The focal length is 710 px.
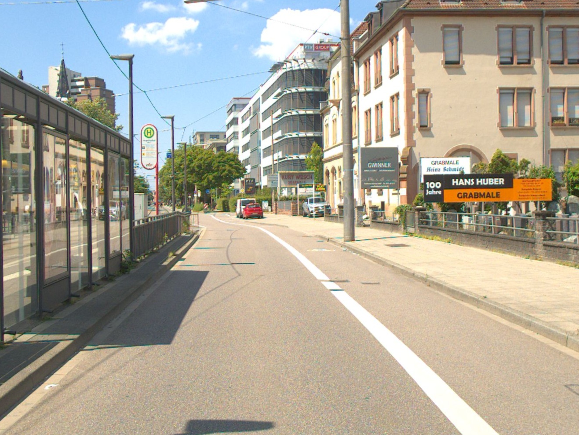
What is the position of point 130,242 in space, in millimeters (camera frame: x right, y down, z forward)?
(-3408, 505, 15129)

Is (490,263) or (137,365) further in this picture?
(490,263)

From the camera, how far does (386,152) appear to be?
130 feet

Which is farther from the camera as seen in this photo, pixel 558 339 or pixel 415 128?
pixel 415 128

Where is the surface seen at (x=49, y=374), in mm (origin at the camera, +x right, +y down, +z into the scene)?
(-2128, 1319, 6255)

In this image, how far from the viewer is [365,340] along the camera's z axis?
8.05 metres

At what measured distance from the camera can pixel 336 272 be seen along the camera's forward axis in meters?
15.9

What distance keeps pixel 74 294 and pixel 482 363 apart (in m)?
5.67

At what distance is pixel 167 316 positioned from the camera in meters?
9.63

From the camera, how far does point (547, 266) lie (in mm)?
14532

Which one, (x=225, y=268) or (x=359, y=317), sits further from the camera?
(x=225, y=268)

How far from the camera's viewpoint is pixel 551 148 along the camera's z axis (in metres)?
40.7

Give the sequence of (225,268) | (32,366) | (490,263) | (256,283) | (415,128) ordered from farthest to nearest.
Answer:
(415,128) → (225,268) → (490,263) → (256,283) → (32,366)

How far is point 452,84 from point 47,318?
1360 inches

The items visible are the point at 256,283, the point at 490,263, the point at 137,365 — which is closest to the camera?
the point at 137,365

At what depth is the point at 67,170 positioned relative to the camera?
31.2 feet

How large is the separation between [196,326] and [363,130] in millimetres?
42155

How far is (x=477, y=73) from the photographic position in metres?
40.1

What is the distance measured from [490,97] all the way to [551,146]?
4.36 meters

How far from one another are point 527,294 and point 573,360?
404 centimetres

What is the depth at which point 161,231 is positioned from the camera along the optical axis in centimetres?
2165

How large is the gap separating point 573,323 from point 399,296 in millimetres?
3696

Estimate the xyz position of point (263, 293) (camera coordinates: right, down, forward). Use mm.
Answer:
(-455, 1232, 12234)
